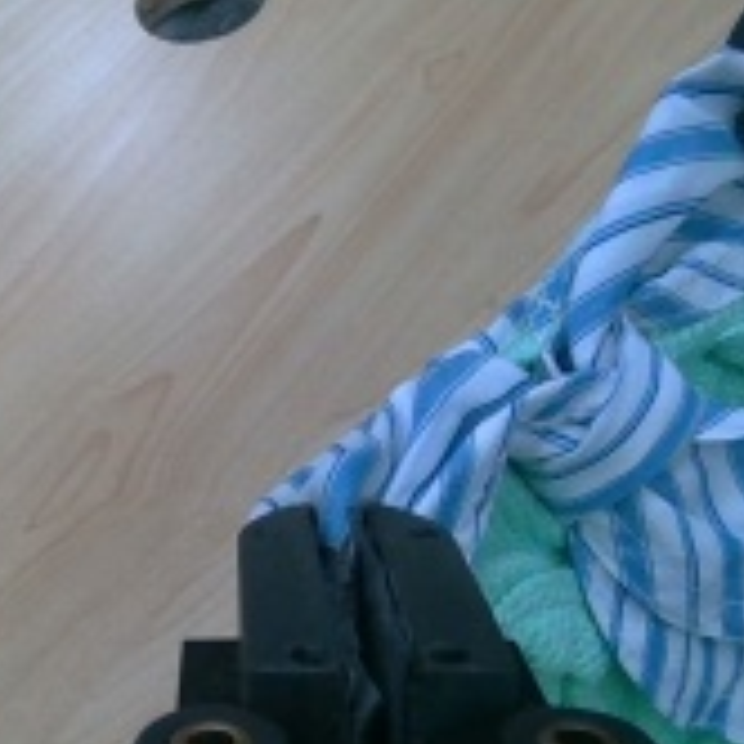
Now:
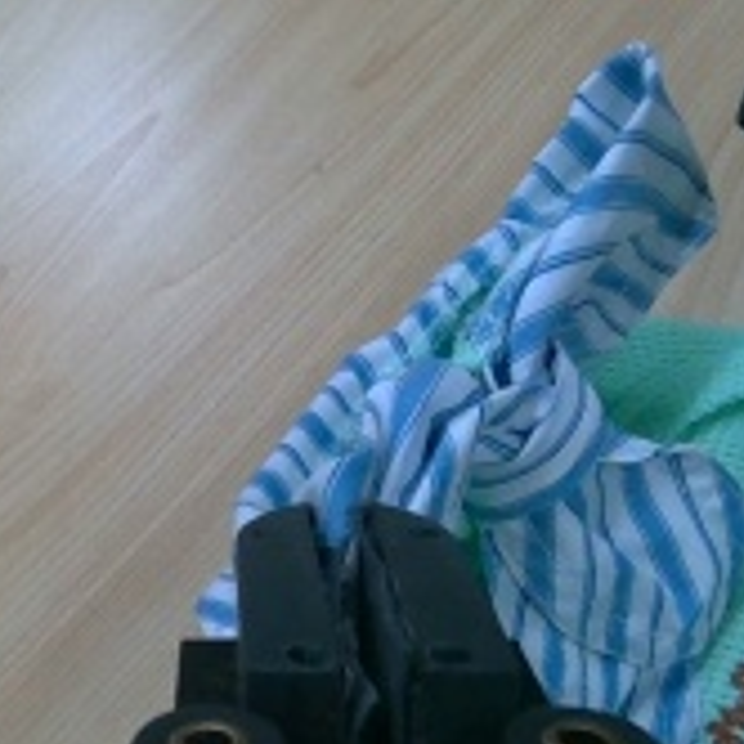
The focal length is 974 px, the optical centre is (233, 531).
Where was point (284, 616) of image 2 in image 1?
on the gripper
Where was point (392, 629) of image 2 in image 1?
on the gripper
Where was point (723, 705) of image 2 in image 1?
out of view
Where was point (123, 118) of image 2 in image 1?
[283, 216]
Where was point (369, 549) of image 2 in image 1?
on the gripper
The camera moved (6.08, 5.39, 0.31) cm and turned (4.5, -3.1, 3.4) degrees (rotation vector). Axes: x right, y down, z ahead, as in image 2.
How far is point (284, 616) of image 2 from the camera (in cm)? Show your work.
Same point in image 1: it moves with the camera, so can't triangulate
Depth: about 8.8 cm
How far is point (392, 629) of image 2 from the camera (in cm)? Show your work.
Same point in image 1: it moves with the camera, so can't triangulate
Depth: about 8.5 cm
